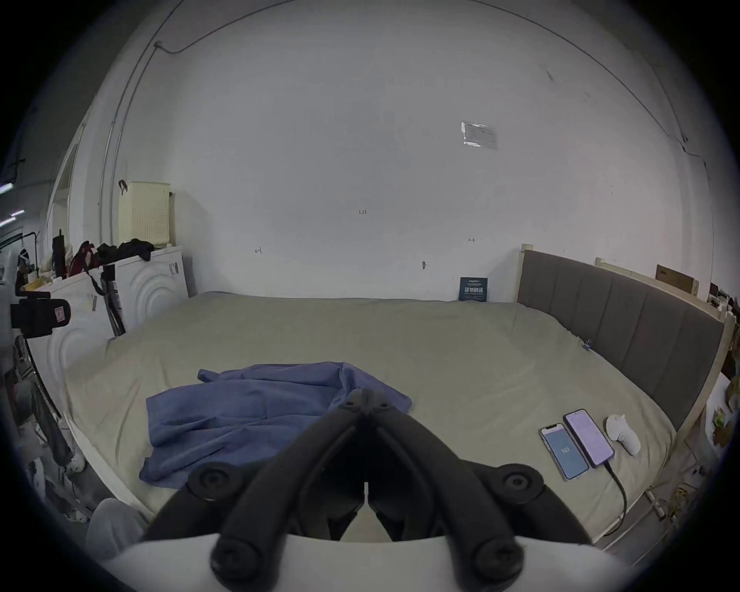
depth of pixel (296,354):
614 millimetres
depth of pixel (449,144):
973 millimetres
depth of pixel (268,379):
484 millimetres
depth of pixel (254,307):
983 millimetres
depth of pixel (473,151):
976 millimetres
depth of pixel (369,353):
633 millimetres
